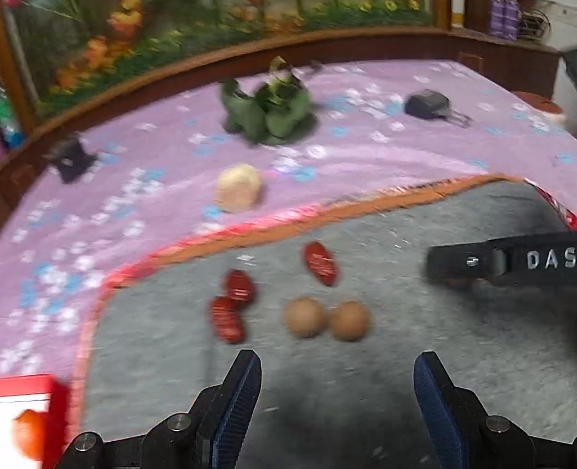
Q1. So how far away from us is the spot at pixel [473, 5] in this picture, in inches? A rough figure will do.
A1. 44 in.

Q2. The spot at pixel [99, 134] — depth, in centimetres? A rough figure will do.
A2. 60 cm.

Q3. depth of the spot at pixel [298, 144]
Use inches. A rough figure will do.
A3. 15 in.

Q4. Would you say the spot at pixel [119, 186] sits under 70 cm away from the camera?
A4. Yes.

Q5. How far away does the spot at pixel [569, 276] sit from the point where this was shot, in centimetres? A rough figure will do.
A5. 8 cm.

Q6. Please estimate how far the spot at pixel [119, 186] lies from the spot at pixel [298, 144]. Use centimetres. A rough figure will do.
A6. 23 cm.

